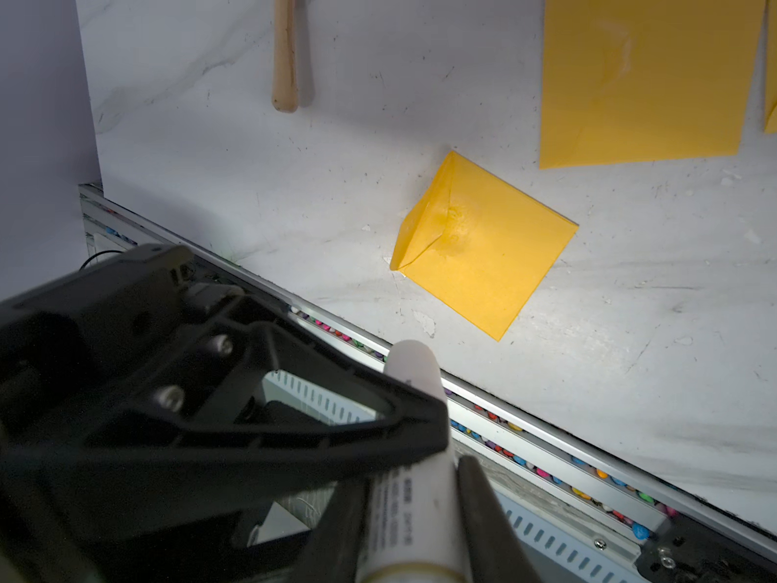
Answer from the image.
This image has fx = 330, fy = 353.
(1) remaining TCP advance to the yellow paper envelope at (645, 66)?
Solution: 0.175 meters.
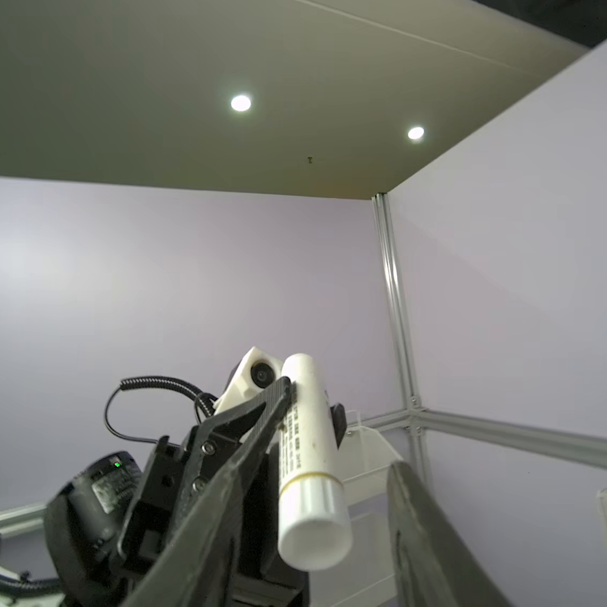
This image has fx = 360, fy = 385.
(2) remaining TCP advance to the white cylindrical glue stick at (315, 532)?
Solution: 0.006 meters.
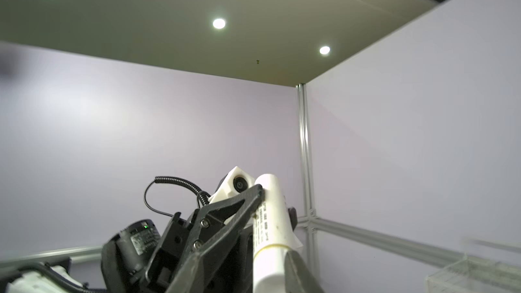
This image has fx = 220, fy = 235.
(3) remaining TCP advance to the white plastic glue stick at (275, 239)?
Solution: 0.022 meters.
